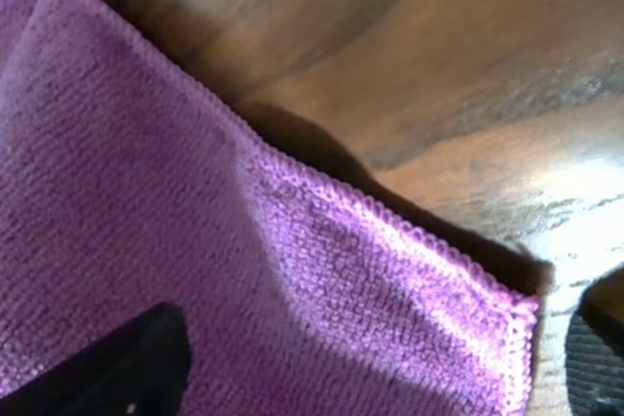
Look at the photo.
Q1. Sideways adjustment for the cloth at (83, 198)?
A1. left by 2.5 in

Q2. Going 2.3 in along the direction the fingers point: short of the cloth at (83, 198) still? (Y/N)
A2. N

